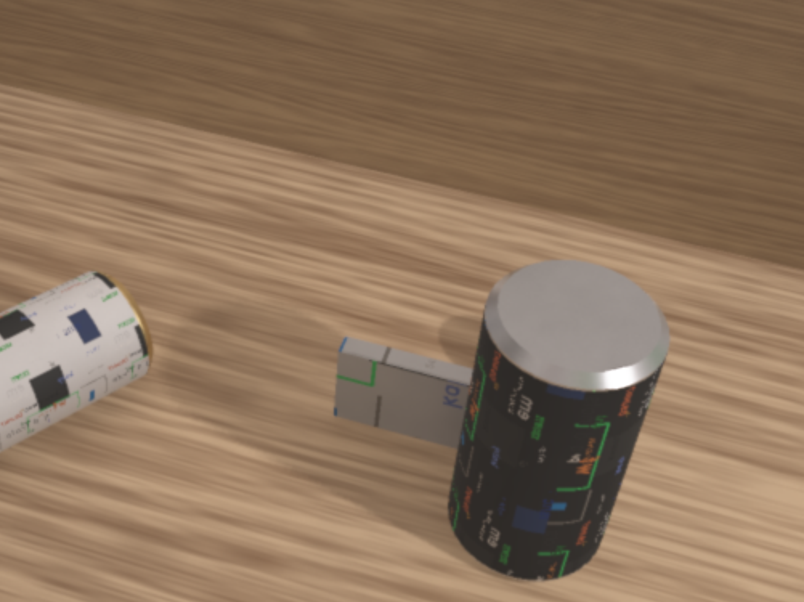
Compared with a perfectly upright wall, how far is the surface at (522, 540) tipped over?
About 0°.
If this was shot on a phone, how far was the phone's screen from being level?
About 48°.
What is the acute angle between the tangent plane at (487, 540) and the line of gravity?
About 0°.
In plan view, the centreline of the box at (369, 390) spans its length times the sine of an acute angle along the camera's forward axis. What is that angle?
About 15°.
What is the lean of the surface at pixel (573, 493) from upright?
About 0°.
